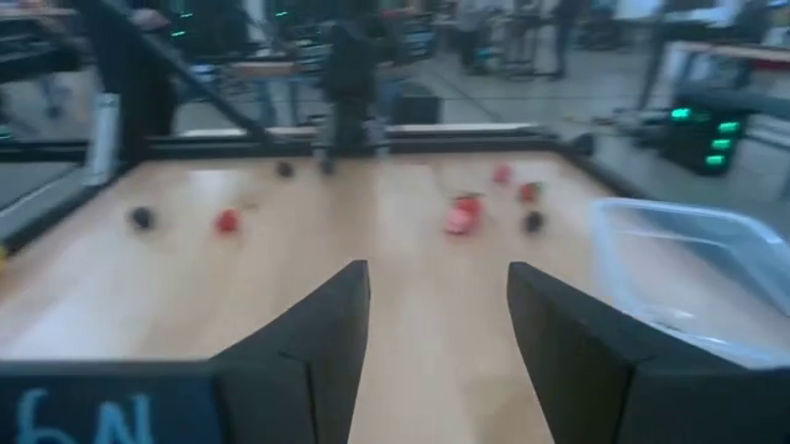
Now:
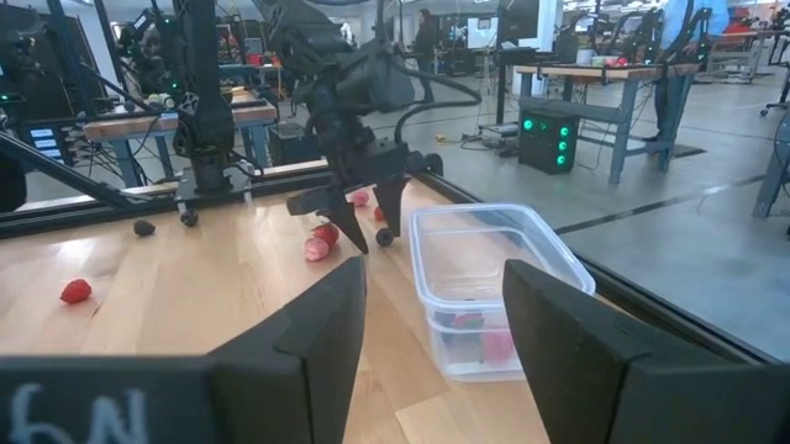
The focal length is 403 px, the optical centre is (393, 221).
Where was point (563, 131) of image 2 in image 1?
[724, 126]
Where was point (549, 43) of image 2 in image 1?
[730, 17]
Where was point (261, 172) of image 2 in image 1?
[392, 128]
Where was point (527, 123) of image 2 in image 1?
[679, 112]
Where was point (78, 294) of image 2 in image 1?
[230, 224]
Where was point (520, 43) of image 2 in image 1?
[692, 15]
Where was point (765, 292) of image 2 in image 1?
out of view
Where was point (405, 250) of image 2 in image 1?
[555, 241]
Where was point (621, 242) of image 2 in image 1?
hidden
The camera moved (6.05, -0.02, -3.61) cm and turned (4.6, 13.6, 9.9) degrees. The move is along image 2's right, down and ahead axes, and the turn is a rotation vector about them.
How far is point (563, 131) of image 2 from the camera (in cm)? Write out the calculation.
Match in image 1: (724, 126)
Lens distortion: small
Corrected for the turn = (724, 126) rotated by (-4.6, -13.6, -9.9) degrees = (570, 131)
Shift in x = 570 - 563 = 7 px, too small to triangulate
Estimated depth ~ 321.6 cm
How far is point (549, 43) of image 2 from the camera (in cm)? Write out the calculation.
Match in image 1: (730, 17)
Lens distortion: small
Corrected for the turn = (730, 17) rotated by (-4.6, -13.6, -9.9) degrees = (555, 42)
Shift in x = 555 - 549 = 6 px, too small to triangulate
Estimated depth ~ 344.0 cm
